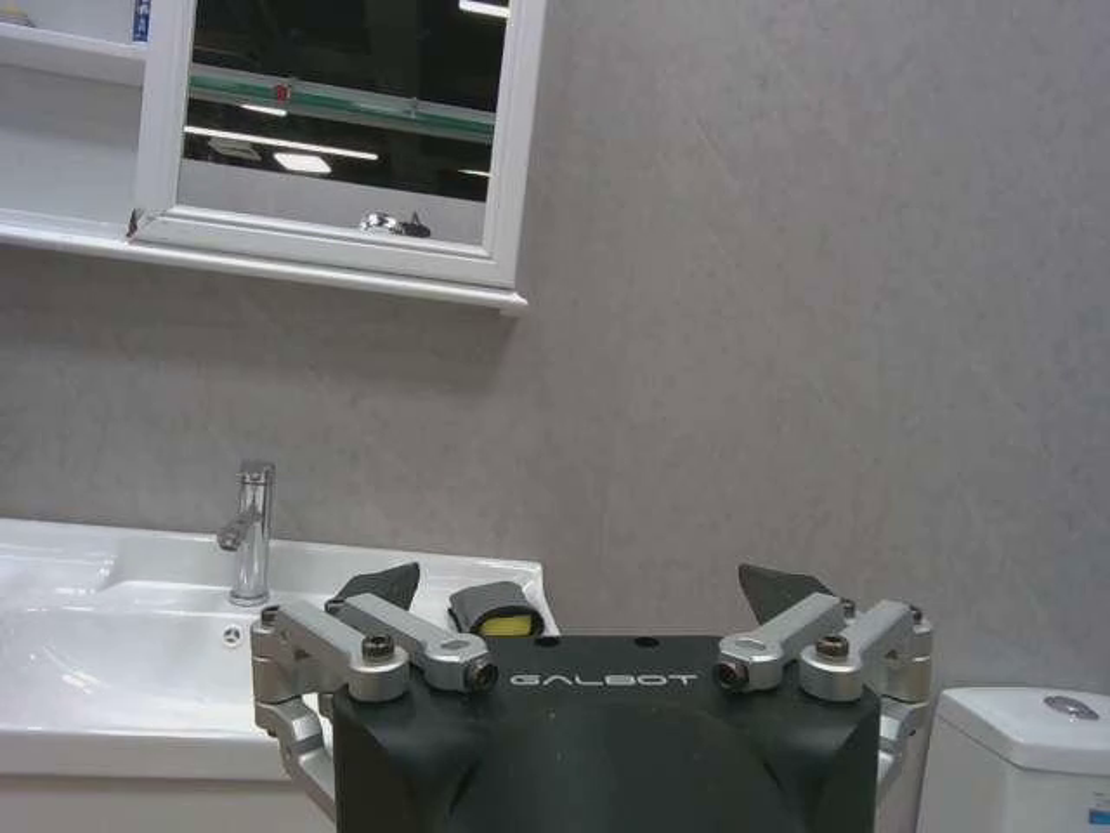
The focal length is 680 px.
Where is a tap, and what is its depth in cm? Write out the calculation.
Location: (252, 590)
Edge pixels: (240, 605), (248, 461)
Size in pixels = √((248 - 240)² + (605 - 461)²) = 144 px
Physical size ≈ 19.9 cm
Distance = focal length × physical size / size in pixels = 680 × 19.9 / 144 = 94.0 cm
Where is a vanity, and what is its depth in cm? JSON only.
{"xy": [309, 143], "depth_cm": 88.5}
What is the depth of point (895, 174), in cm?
106.7
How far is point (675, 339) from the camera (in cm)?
104.4
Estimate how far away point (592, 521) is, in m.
1.05
